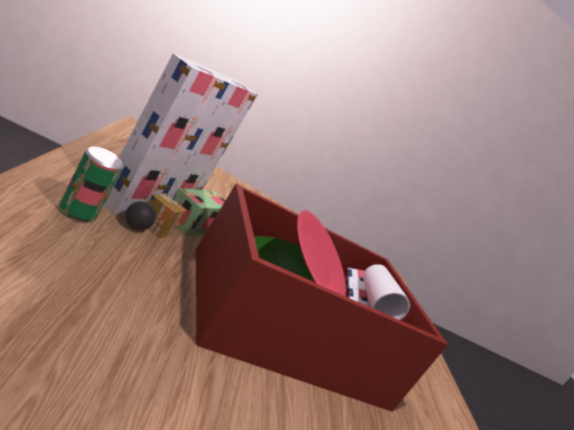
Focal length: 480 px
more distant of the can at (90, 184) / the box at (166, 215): the box
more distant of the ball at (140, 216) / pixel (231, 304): the ball at (140, 216)
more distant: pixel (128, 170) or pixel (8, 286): pixel (128, 170)
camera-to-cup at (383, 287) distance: 89.8 cm
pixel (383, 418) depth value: 85.3 cm
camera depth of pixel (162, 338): 71.8 cm
